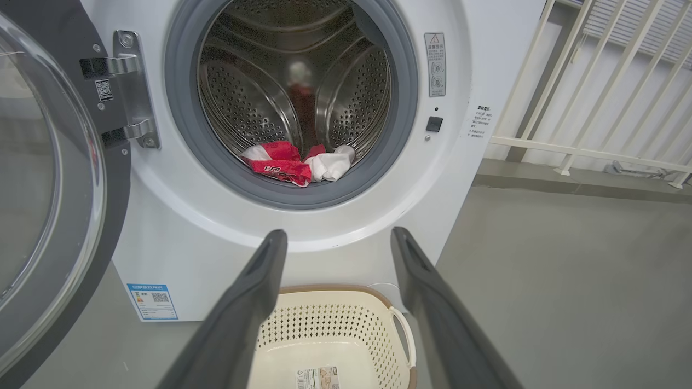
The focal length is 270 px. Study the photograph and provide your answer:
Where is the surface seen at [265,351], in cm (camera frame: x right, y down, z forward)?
(-15.3, 29.9, 48.8)

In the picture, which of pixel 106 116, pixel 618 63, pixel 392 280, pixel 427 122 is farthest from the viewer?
pixel 618 63

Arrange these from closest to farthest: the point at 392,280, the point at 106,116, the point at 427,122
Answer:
the point at 106,116, the point at 427,122, the point at 392,280

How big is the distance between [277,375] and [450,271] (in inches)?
22.52

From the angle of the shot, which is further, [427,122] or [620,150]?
[620,150]

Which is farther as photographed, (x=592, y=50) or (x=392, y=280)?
(x=592, y=50)

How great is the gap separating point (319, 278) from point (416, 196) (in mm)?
245

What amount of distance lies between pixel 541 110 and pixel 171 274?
1.643 meters

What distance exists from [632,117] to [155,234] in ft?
6.705

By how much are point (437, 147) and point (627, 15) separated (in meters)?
1.474

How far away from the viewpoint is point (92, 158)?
241 mm

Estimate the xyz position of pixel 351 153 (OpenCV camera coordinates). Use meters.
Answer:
(0.010, -0.073, 0.487)

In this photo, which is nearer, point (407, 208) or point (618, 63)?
point (407, 208)

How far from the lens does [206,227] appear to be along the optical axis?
1.362 feet

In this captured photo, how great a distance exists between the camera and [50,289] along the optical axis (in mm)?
227

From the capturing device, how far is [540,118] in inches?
52.65

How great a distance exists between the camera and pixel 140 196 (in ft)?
1.220

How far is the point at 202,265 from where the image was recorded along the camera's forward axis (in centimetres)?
43.9

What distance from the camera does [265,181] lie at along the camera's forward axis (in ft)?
1.420

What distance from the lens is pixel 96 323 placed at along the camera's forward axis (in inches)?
17.72

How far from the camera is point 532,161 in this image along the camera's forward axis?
1.439 meters

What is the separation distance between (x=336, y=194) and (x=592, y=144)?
1659mm

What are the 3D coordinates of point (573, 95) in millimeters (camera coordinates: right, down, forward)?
(1105, -484, 1272)
